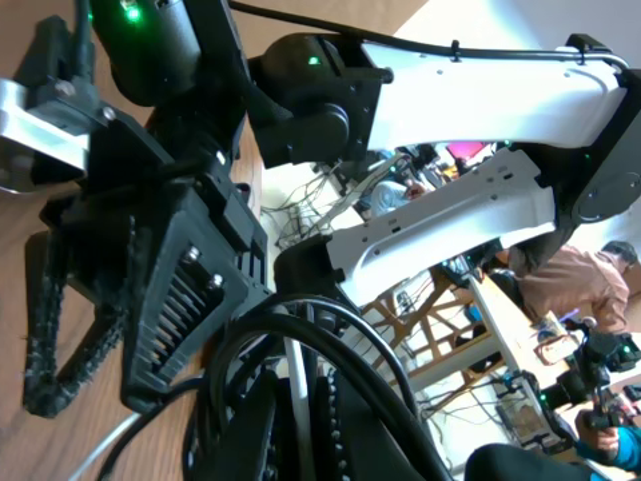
How far does the spot at pixel <132, 454> lie from the point of view of this shot (centimetres)? Roughly is fine. Digits only.

34

How far does the spot at pixel <235, 239> lie from the point of view of this shot (centimetres)? Roughly is fine. Digits only.

21

How far does the spot at pixel <130, 321> lie from the point of view of this shot (centimetres)? Roughly is fine. Digits only.

16

How far does the spot at pixel <207, 223> lie from the point of view of this shot (centimetres)? Roughly is fine. Digits only.

19

